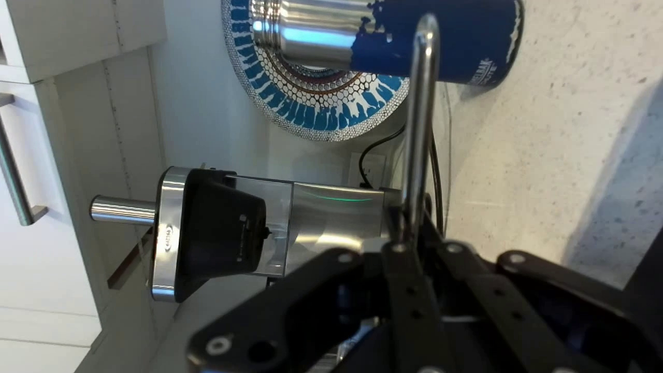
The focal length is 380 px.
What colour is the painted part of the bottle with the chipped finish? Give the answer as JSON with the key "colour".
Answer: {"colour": "blue"}
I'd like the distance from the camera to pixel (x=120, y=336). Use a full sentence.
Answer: The z-distance from the camera to pixel (x=120, y=336) is 72.7cm.
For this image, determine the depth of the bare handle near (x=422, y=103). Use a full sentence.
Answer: As far as I can tell, the bare handle near (x=422, y=103) is 13.0cm from the camera.
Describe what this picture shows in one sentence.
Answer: A sideways view of a kitchen counter shows a black gripper with a slim metal object, near a black and silver appliance, a patterned round plate and a bottle with chipped paint.
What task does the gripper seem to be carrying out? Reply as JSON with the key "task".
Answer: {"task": "holding a slim metal object over a kitchen counter"}
